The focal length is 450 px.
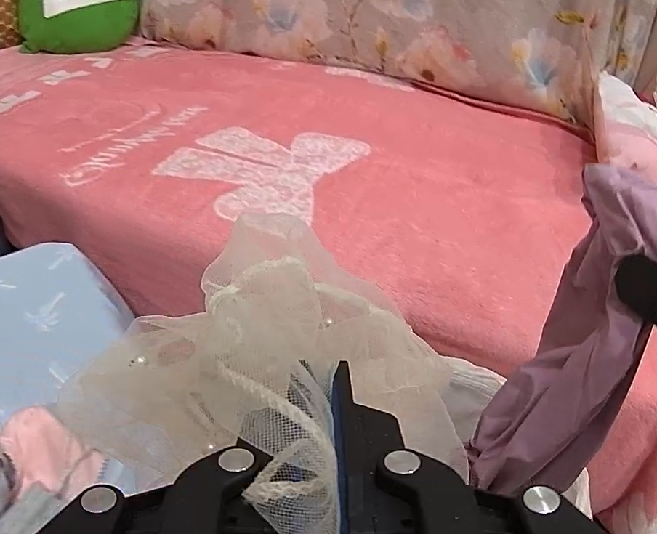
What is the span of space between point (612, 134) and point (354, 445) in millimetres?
688

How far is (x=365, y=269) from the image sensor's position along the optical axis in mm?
427

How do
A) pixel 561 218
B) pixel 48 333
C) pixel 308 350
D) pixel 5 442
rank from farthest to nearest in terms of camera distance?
1. pixel 561 218
2. pixel 48 333
3. pixel 5 442
4. pixel 308 350

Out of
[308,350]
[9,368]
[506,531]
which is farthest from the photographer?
[9,368]

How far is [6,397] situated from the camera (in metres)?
0.290

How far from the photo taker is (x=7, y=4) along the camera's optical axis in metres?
0.788

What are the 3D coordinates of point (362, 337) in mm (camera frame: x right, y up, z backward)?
(10, -21, -134)

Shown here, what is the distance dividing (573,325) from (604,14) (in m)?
0.832

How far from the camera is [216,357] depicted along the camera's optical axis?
10.5 cm

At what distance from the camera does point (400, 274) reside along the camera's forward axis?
42.9 centimetres

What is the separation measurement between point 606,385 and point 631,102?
0.734m

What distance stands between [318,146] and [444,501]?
590 millimetres

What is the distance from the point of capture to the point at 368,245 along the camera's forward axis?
18.03 inches

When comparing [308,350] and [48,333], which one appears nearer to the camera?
[308,350]

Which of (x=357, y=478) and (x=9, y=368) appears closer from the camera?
(x=357, y=478)

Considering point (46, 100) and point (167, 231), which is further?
point (46, 100)

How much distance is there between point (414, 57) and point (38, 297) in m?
0.852

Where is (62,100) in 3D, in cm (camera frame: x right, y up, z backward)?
(-47.9, 29.9, -66.3)

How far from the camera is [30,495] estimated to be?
23.3 centimetres

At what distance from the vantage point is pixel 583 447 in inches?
5.59

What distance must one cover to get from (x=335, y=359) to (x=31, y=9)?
1.269m

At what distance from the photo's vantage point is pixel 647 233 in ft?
0.425

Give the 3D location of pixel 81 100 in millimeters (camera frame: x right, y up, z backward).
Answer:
(-439, 295, -669)
